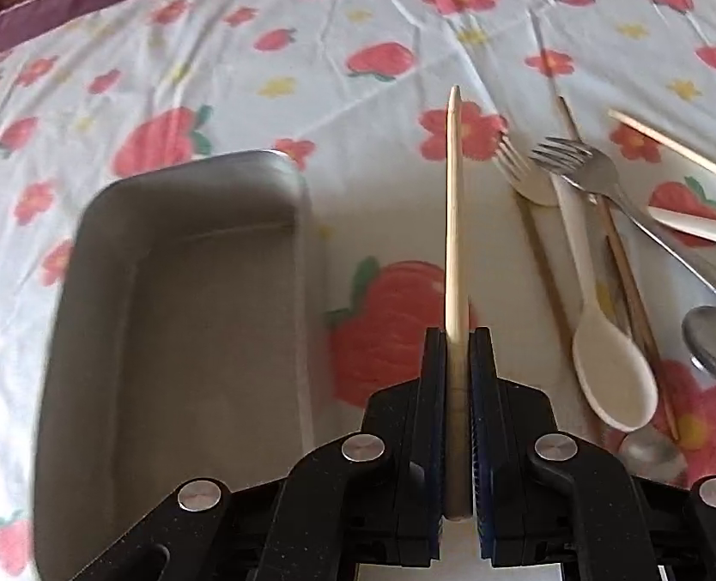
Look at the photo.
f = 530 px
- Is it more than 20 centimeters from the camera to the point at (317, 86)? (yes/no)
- Yes
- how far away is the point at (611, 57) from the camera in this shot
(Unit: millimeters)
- 325 millimeters
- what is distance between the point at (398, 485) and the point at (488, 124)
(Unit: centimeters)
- 27.0 centimeters
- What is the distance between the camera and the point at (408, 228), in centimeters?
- 27.4 centimeters
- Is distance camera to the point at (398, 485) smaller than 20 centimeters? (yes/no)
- Yes
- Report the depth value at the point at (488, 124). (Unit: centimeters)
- 30.4 centimeters
